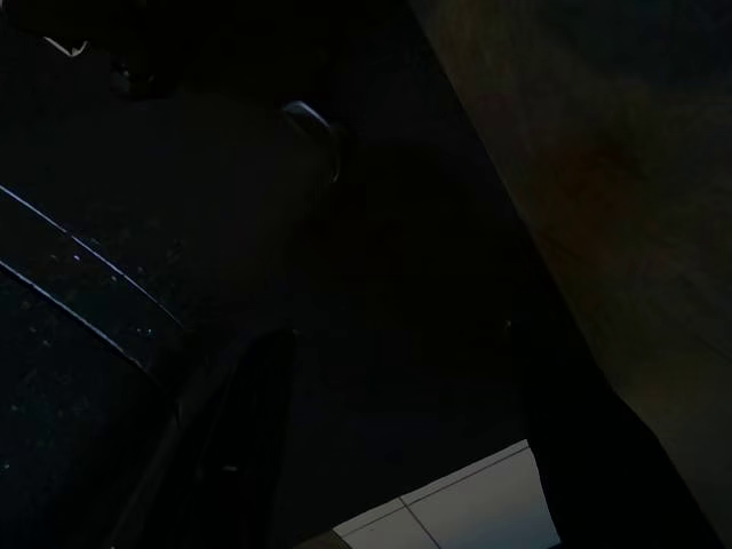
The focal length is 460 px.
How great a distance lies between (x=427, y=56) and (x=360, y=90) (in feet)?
0.285

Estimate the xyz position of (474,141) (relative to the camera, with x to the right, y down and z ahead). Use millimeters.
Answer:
(132, -156, 567)

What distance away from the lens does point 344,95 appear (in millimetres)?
551

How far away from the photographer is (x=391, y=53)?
21.29 inches

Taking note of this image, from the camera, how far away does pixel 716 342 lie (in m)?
0.225

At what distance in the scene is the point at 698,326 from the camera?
231 mm

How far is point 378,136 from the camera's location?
56.6cm

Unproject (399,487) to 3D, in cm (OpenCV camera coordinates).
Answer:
(5.5, 35.8, 75.7)

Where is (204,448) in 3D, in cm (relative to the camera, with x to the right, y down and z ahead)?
(-2.5, 2.8, 7.2)

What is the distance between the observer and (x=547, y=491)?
0.269ft

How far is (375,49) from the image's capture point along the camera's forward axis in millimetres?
538

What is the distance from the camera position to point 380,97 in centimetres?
55.3

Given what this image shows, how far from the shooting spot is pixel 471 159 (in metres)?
0.573
